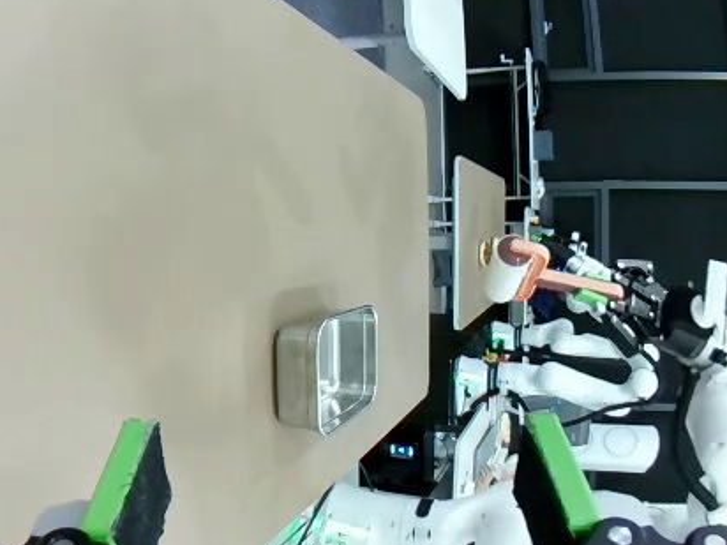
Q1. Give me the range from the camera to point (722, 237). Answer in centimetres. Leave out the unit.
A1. 410.8

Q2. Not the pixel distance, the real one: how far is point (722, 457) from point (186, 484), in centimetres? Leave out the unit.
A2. 65.9

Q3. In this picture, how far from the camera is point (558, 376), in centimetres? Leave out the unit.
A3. 211.2

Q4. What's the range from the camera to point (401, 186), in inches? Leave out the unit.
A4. 42.2

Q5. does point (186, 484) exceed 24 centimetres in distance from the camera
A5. yes

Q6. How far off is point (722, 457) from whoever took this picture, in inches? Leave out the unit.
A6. 28.6

